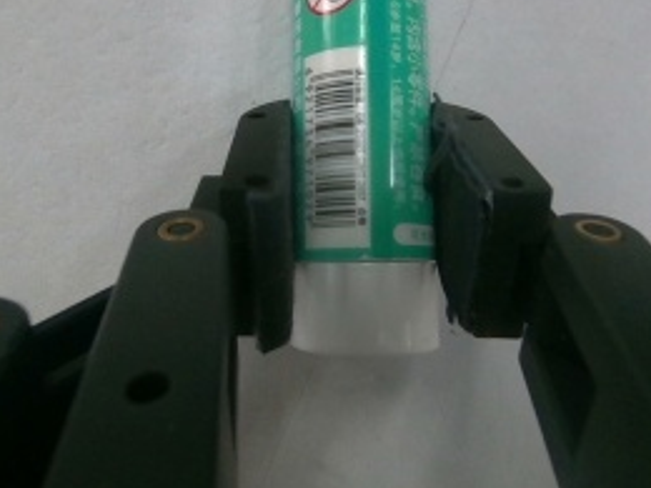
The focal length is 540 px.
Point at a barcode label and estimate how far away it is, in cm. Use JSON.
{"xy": [336, 68], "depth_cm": 9.0}
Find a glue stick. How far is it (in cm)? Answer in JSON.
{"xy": [369, 294], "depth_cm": 8.5}
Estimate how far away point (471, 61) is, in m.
0.117
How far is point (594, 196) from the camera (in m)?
0.116
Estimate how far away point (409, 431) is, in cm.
10.4
